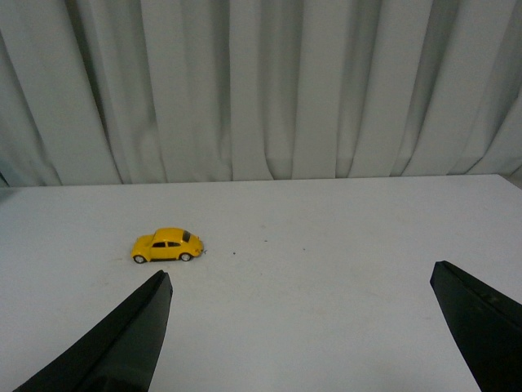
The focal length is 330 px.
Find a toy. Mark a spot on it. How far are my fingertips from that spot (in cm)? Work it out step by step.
Where the fingertips would meet: pixel (286, 273), depth ≈ 10.0 cm
Toy: pixel (171, 242), depth ≈ 44.4 cm
Ahead = object depth - fingertip depth = 44.4 - 10.0 = 34.4 cm
Right of the fingertips ≈ -13.0 cm
Down from the fingertips ≈ 3.6 cm
Total distance = √(ahead² + right² + down²) = √(34.4² + (-13.0)² + 3.6²) = 37.0 cm
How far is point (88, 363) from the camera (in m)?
0.07
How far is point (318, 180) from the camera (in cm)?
70.4
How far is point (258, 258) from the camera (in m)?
0.50
